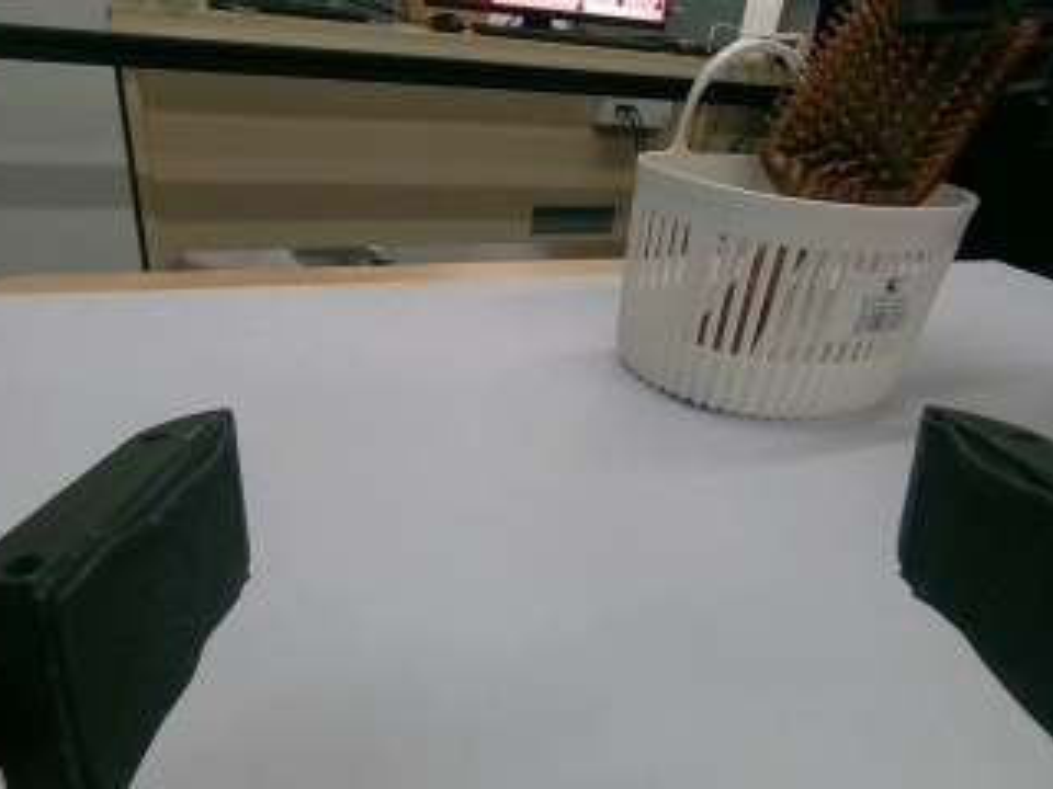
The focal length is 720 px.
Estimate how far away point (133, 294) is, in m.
0.398
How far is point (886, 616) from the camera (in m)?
0.218
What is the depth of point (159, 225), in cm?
133.6
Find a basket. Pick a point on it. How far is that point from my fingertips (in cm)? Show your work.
Where the fingertips would meet: pixel (555, 442), depth ≈ 11.4 cm
Basket: pixel (781, 287), depth ≈ 29.4 cm
Forward = object depth - fingertip depth = 29.4 - 11.4 = 18.0 cm
Right of the fingertips ≈ 10.9 cm
Down from the fingertips ≈ -5.2 cm
Straight-line distance = √(forward² + right² + down²) = √(18.0² + 10.9² + (-5.2)²) = 21.7 cm
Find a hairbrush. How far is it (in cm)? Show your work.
Pixel: (883, 106)
Edge pixels: (818, 46), (963, 144)
Apparent size = √((963 - 818)² + (144 - 46)²) = 175 px
Physical size ≈ 7.9 cm
Distance from the camera = focal length · physical size / apparent size = 720 · 7.9 / 175 = 32.5 cm
